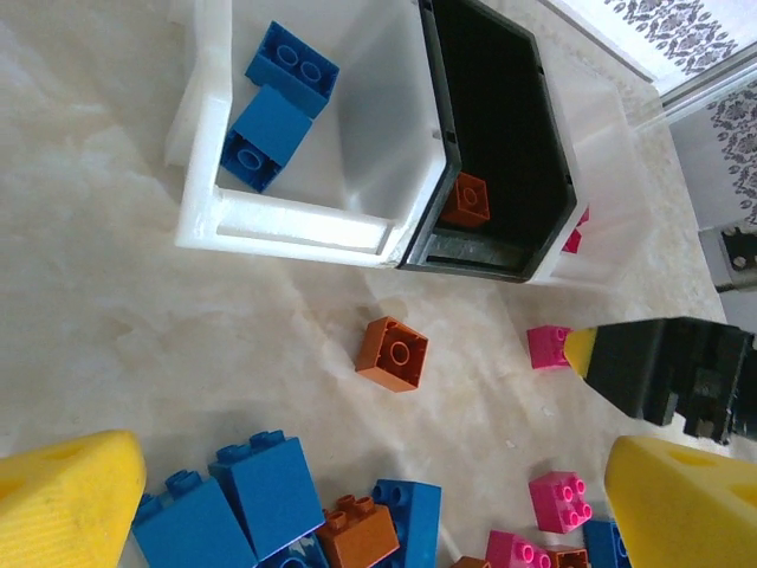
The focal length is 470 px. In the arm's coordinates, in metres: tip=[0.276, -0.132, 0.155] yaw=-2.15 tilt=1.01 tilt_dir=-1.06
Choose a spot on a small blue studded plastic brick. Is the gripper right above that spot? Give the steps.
Small blue studded plastic brick: at (264, 478)
Where the gripper would land: (185, 467)
Offset right in the image ≈ 0.027 m
Offset up in the image ≈ -0.004 m
Image right, in the arm's axes = (cos(yaw), sin(yaw)) = (cos(-2.15), sin(-2.15)) = (-0.547, -0.837)
Image up, in the arm's axes = (-sin(yaw), cos(yaw)) = (0.837, -0.547)
Move = offset right × image right + offset up × image up = 0.027 × (-0.547, -0.837) + (-0.004) × (0.837, -0.547) = (-0.018, -0.020) m
Goal = tip + move = (0.276, -0.132) + (-0.018, -0.020) = (0.258, -0.152) m
Distance to move = √((-0.018)² + (-0.020)²) = 0.027 m
Lined up (within 0.02 m)? 0.027 ≥ 0.02, so no
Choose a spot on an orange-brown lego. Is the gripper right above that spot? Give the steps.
Orange-brown lego: at (358, 537)
Where the gripper would land: (185, 467)
Offset right in the image ≈ 0.074 m
Offset up in the image ≈ -0.028 m
Image right, in the arm's axes = (cos(yaw), sin(yaw)) = (cos(-2.15), sin(-2.15)) = (-0.547, -0.837)
Image up, in the arm's axes = (-sin(yaw), cos(yaw)) = (0.837, -0.547)
Move = offset right × image right + offset up × image up = 0.074 × (-0.547, -0.837) + (-0.028) × (0.837, -0.547) = (-0.064, -0.047) m
Goal = tip + move = (0.276, -0.132) + (-0.064, -0.047) = (0.212, -0.179) m
Distance to move = √((-0.064)² + (-0.047)²) = 0.079 m
Lined up (within 0.02 m)? 0.079 ≥ 0.02, so no
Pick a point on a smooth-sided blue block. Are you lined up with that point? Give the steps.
Smooth-sided blue block: at (285, 64)
Where the gripper would land: (185, 467)
Offset right in the image ≈ 0.016 m
Offset up in the image ≈ 0.216 m
Image right, in the arm's axes = (cos(yaw), sin(yaw)) = (cos(-2.15), sin(-2.15)) = (-0.547, -0.837)
Image up, in the arm's axes = (-sin(yaw), cos(yaw)) = (0.837, -0.547)
Move = offset right × image right + offset up × image up = 0.016 × (-0.547, -0.837) + 0.216 × (0.837, -0.547) = (0.172, -0.132) m
Goal = tip + move = (0.276, -0.132) + (0.172, -0.132) = (0.448, -0.264) m
Distance to move = √(0.172² + (-0.132)²) = 0.217 m
Lined up (within 0.02 m)? 0.217 ≥ 0.02, so no
